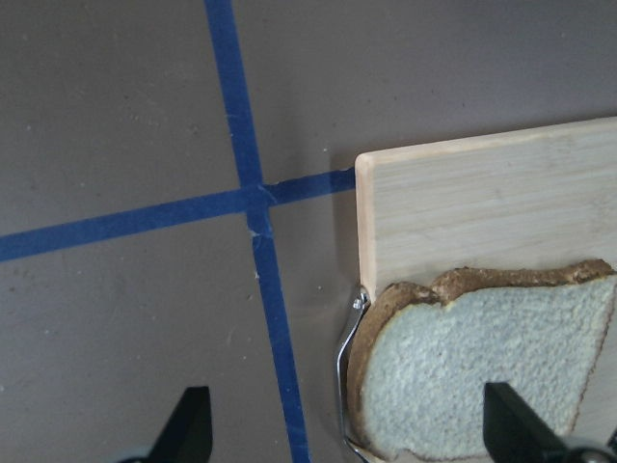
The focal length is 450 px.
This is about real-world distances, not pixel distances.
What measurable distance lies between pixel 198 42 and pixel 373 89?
7.3 centimetres

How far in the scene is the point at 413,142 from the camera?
0.666 feet

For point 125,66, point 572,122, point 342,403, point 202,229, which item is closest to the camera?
point 125,66

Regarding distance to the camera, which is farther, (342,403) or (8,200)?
(342,403)

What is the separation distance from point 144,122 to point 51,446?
154 mm

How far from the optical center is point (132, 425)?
8.35 inches

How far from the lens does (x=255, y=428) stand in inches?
9.11

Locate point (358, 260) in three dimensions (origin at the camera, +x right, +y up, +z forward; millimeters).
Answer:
(23, -14, 216)

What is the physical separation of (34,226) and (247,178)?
0.084 m

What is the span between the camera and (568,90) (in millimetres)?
215

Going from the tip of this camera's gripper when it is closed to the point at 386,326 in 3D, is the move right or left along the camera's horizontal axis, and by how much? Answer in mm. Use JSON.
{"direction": "right", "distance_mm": 21}

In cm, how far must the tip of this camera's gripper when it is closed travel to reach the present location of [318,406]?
8.5

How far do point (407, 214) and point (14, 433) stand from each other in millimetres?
200

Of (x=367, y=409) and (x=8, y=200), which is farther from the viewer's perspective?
(x=367, y=409)

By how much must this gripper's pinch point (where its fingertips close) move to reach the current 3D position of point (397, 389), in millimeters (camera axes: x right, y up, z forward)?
(28, -15, 47)

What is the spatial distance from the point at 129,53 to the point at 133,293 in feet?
0.316

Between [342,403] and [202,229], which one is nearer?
[202,229]

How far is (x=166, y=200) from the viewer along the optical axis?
18.3 centimetres

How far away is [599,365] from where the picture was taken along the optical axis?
0.247m

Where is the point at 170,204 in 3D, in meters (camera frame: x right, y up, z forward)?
(-0.058, 0.011, 0.184)

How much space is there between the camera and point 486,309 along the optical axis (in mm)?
205

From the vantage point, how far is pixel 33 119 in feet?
0.532

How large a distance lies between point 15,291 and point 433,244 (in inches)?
6.96

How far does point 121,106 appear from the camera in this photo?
0.168m

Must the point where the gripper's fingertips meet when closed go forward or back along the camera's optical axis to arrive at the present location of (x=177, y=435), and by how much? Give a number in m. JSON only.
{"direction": "back", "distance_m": 0.045}

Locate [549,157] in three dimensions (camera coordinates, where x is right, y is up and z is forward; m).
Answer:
(0.109, 0.034, 0.205)

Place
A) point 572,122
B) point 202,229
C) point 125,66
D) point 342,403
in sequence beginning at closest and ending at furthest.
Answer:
point 125,66
point 202,229
point 572,122
point 342,403
